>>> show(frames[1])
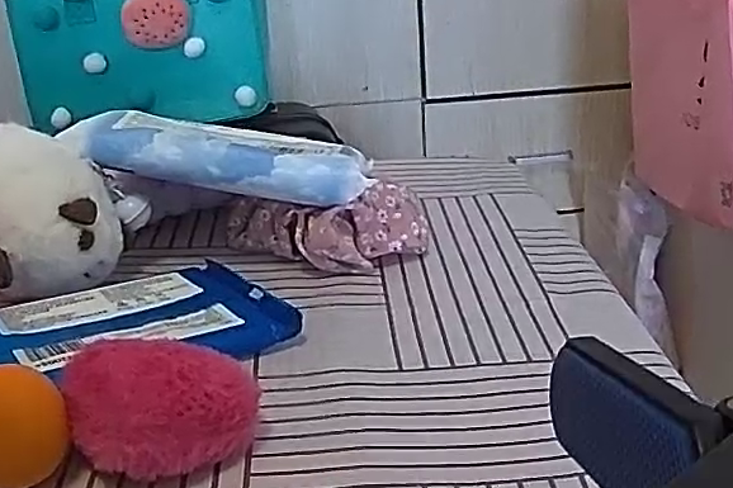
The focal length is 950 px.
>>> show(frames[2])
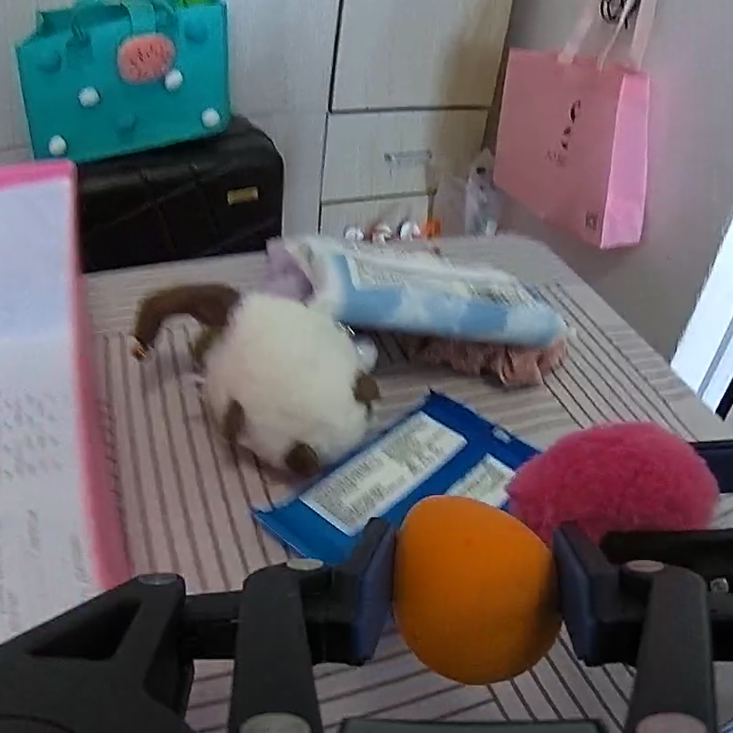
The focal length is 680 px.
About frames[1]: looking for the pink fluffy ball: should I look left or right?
Left.
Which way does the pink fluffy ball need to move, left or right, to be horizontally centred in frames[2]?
Left.
